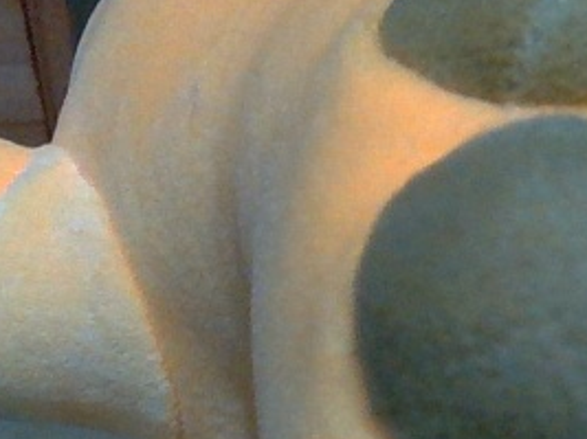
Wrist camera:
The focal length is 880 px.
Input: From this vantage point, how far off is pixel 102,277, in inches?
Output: About 4.3 in.
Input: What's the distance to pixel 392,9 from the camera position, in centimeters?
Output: About 6.8 cm.
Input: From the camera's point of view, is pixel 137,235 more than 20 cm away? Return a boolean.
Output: False
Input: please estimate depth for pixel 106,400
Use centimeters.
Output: About 11.1 cm.
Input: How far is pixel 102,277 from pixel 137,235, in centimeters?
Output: About 0.8 cm.
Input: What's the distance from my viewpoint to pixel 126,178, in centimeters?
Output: About 10.7 cm.
